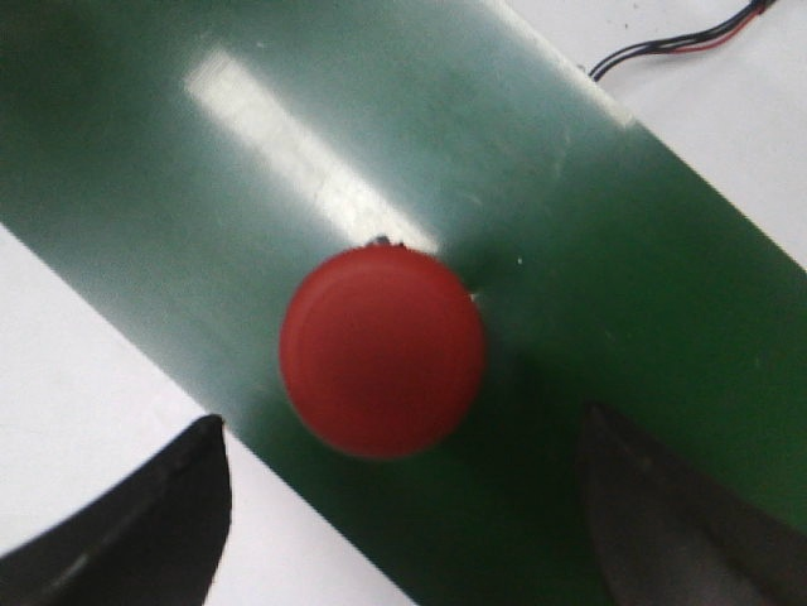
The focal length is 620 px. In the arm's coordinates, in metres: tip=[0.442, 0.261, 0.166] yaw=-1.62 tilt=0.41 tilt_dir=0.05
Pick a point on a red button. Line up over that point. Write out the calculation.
Red button: pixel (382, 340)
Going straight down, the gripper lands at: (417, 450)
Gap right in the picture ≈ -0.006 m
Gap up in the picture ≈ 0.022 m
Picture right, in the arm's axes = (cos(yaw), sin(yaw)) = (cos(-1.62), sin(-1.62)) = (-0.049, -0.999)
Picture up, in the arm's axes = (-sin(yaw), cos(yaw)) = (0.999, -0.049)
Move = gap right × picture right + gap up × picture up = -0.006 × (-0.049, -0.999) + 0.022 × (0.999, -0.049) = (0.022, 0.005) m
Goal = tip + move = (0.442, 0.261) + (0.022, 0.005) = (0.464, 0.266) m
Length of the move = √(0.022² + 0.005²) = 0.023 m
Already lined up (within 0.02 m)? 0.023 ≥ 0.02, so no
